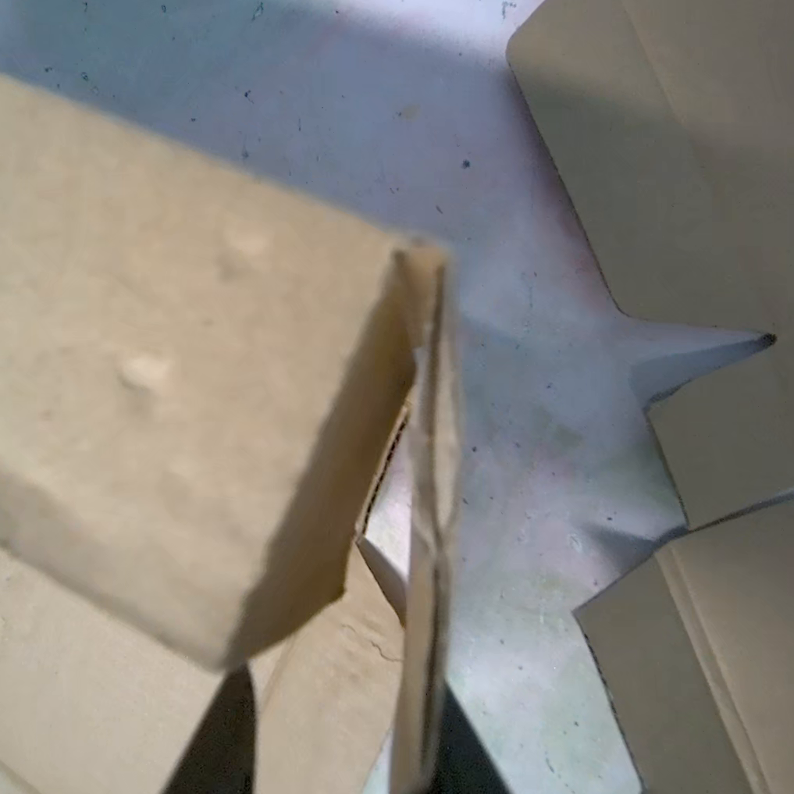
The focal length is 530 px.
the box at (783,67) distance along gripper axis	6.2 inches
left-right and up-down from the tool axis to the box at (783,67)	6.7 inches to the right / 3.9 inches up
